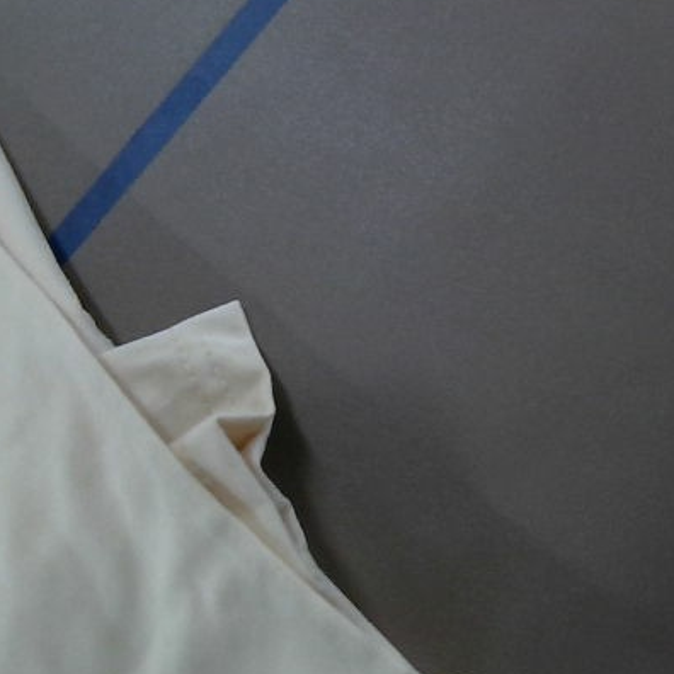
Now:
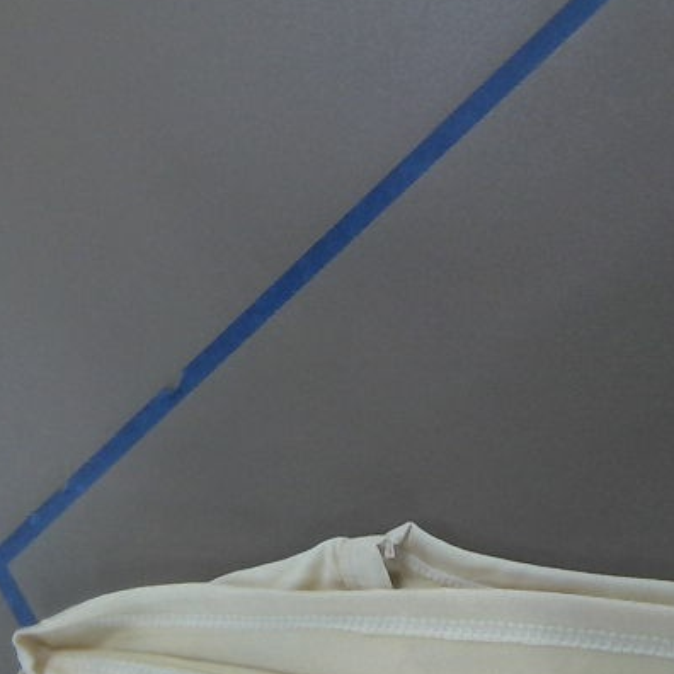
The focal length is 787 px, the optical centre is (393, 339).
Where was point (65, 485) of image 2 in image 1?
out of view
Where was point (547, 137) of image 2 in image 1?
[333, 57]
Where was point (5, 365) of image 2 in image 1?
out of view
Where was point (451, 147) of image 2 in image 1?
[210, 92]
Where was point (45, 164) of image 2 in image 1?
out of view
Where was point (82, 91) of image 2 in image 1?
out of view
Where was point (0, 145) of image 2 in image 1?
out of view
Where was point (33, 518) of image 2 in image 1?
out of view
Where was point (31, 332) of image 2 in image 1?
out of view
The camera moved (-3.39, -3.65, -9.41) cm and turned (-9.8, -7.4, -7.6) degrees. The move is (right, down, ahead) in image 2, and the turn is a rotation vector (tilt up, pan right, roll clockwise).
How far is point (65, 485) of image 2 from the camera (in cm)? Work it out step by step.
Same point in image 1: out of view, so can't triangulate
Depth ≈ 35.8 cm
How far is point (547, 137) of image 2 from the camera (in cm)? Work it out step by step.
Same point in image 1: (333, 57)
Lens distortion: small
Corrected for the turn = (333, 57) rotated by (9.8, 7.4, 7.6) degrees = (484, -106)
Shift in y = -106 − 137 = -243 px
Pixels from centre = -106 − 339 = -445 px
Depth = (focal length × move down − pixels from centre × move ahead) / shift = (787 × (-3.65) − (-445) × (-9.41)) / (-243) = (-2872.55 − 4187.45) / (-243) = -7060 / (-243) = 29.1 cm
